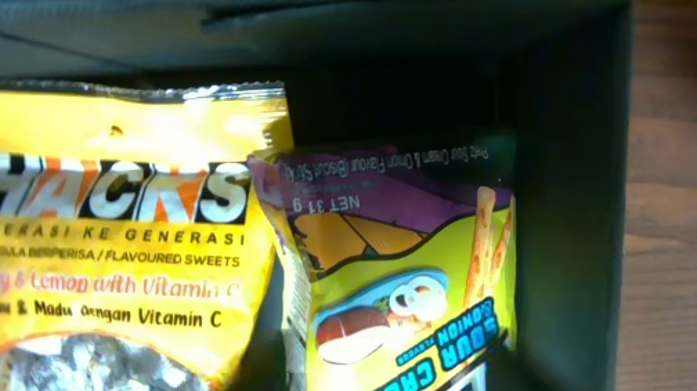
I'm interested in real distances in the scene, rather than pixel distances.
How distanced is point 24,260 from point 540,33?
6.38 inches

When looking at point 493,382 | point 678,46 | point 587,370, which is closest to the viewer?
point 493,382

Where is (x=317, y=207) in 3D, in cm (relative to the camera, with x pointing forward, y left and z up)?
(12.4, 0.8, -0.3)

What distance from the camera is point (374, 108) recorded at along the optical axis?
0.16m

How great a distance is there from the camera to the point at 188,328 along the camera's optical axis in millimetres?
137

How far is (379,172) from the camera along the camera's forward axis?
0.13m

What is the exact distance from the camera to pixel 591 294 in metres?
0.10

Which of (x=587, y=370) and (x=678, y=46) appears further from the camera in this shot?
(x=678, y=46)

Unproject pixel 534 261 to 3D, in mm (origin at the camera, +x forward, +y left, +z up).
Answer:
(130, -56, -20)

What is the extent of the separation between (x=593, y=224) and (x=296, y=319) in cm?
8.3

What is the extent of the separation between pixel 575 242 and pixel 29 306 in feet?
0.52

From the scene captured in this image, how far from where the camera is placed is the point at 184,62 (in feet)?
0.43

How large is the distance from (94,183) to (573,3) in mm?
141

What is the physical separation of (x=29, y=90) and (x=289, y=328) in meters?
0.11

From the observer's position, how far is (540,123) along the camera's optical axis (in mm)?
124

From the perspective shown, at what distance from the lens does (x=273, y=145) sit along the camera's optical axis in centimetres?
14.4

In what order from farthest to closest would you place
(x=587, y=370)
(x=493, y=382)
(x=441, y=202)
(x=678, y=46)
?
1. (x=678, y=46)
2. (x=441, y=202)
3. (x=587, y=370)
4. (x=493, y=382)

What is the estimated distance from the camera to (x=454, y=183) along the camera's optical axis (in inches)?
5.02

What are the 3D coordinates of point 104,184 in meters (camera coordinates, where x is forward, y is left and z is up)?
(0.145, 0.076, 0.003)

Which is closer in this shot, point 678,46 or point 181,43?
point 181,43

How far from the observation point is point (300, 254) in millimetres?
124

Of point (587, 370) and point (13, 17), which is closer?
point (13, 17)

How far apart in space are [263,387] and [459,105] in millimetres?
117
